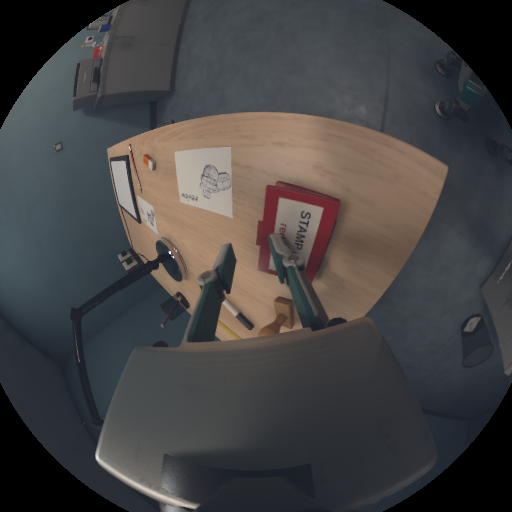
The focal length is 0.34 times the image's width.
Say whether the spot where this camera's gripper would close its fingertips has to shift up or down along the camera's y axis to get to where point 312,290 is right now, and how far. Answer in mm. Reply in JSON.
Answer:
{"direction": "down", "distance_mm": 21}

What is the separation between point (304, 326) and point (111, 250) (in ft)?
7.553

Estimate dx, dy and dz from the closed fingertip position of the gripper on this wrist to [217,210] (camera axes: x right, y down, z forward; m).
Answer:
(-0.058, -0.073, 0.092)

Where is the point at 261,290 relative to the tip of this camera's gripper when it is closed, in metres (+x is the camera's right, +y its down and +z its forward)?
(0.014, 0.061, 0.128)

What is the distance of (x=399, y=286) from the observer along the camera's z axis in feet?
2.543

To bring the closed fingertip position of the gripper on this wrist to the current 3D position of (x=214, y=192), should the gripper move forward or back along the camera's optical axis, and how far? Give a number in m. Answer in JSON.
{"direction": "forward", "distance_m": 0.076}

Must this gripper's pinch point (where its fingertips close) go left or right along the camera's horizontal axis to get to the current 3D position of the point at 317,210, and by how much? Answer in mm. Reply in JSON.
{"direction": "right", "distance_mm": 62}

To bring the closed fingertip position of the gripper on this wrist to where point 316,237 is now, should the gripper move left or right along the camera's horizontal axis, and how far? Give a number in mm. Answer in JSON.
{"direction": "right", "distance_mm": 66}

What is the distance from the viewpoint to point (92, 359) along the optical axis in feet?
4.175

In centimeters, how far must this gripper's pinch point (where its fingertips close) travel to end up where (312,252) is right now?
6.6

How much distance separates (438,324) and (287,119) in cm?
146.9

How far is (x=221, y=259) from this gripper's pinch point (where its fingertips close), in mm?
34

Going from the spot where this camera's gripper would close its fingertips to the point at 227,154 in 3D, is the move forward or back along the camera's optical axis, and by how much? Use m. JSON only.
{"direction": "forward", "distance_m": 0.027}

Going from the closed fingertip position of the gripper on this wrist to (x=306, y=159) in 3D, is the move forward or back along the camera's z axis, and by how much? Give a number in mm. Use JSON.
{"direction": "back", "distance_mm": 23}

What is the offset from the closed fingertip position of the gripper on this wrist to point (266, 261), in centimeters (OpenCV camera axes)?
(1.7, 0.6, 3.7)

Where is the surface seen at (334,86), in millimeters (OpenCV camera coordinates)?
(379, -818, 476)

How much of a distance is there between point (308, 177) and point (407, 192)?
101 millimetres

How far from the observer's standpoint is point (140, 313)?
204.4 centimetres

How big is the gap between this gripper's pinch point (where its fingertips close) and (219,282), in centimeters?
5.0

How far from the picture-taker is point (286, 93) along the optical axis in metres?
0.622
